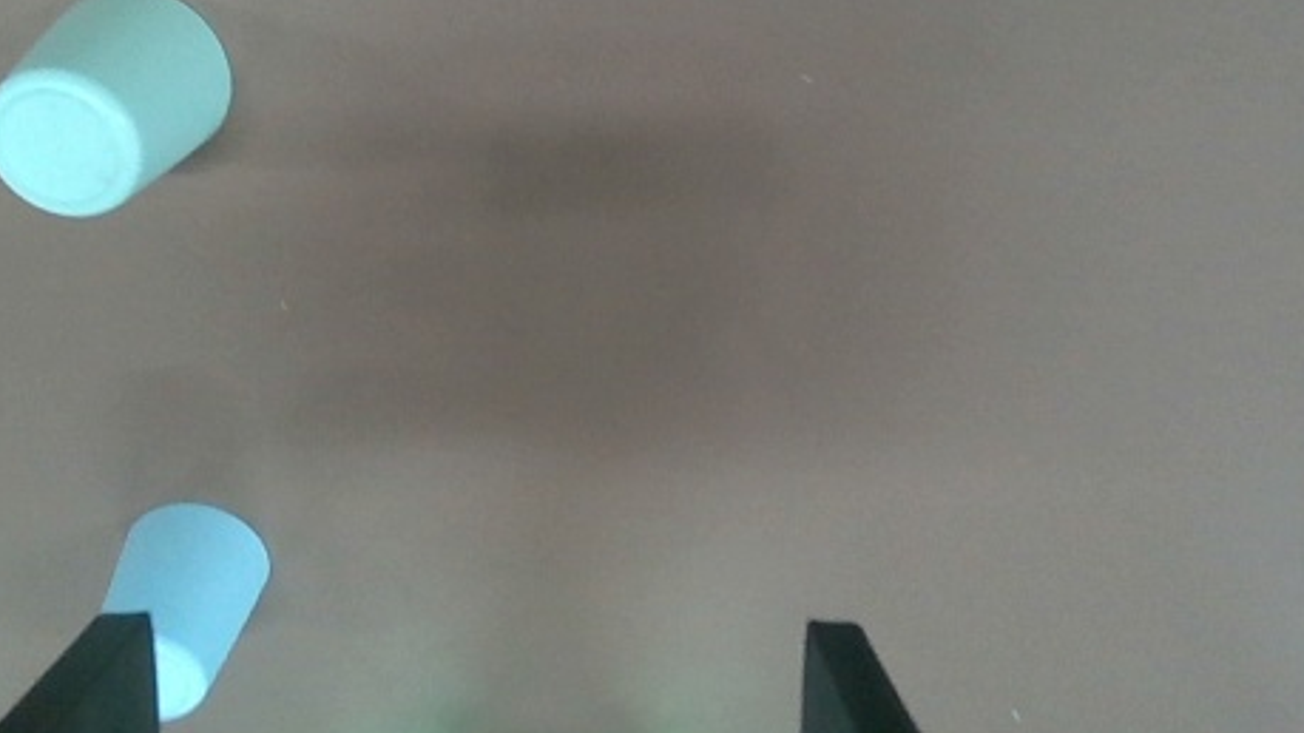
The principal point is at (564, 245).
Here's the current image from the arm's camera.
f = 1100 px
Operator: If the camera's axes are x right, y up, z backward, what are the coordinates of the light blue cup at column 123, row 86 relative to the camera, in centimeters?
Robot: (-15.7, 5.7, -39.1)
